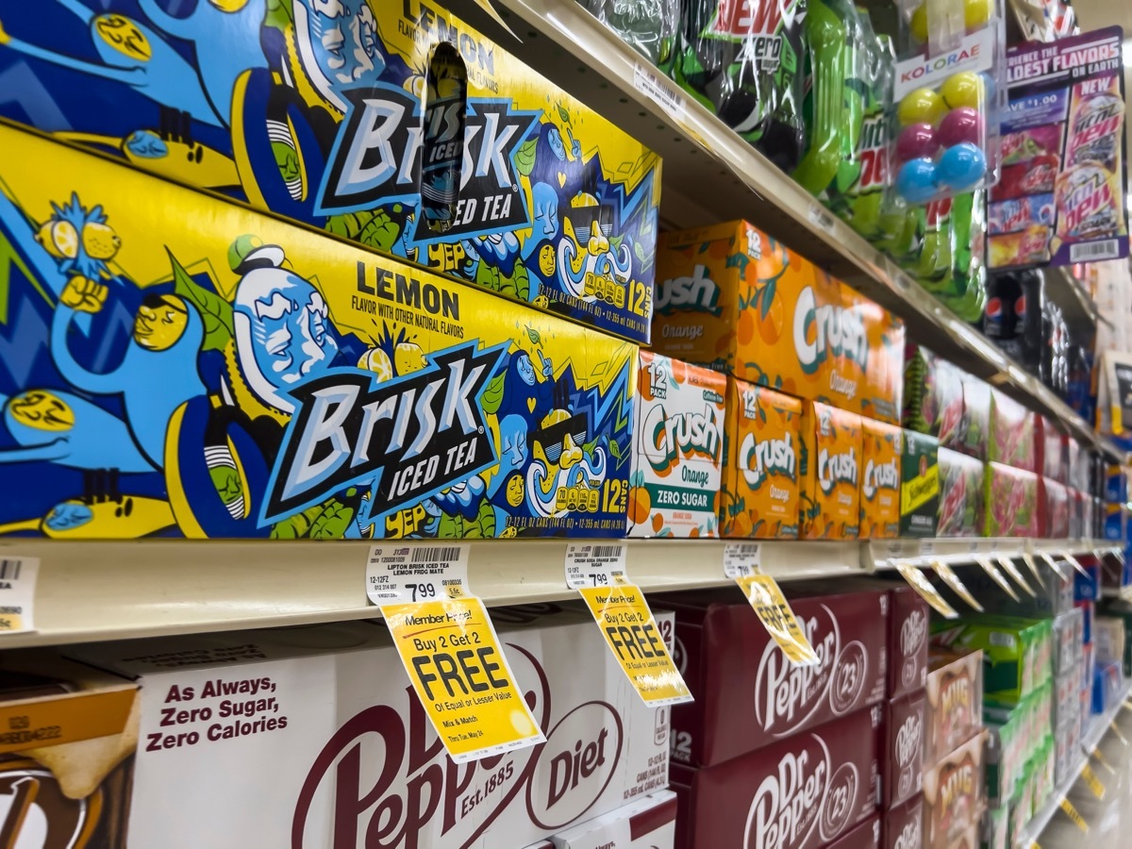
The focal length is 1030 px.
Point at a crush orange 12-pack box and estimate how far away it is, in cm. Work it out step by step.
Position in the image: (774, 321)
Endpoints: (657, 261), (901, 381)
Size in the image = sqrt((901 - 657)**2 + (381 - 261)**2) = 272 px
Actual size ~ 24.7 cm
Depth = focal length * actual size / size in the image = 1030 * 24.7 / 272 = 93.5 cm
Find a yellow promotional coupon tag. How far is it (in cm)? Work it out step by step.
Position in the image: (449, 650)
Endpoints: (395, 545), (504, 752)
Size in the image = sqrt((504 - 395)**2 + (752 - 545)**2) = 234 px
Actual size ~ 12.7 cm
Depth = focal length * actual size / size in the image = 1030 * 12.7 / 234 = 55.9 cm
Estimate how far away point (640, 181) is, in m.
0.740
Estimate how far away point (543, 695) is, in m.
0.688
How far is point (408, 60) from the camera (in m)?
0.555
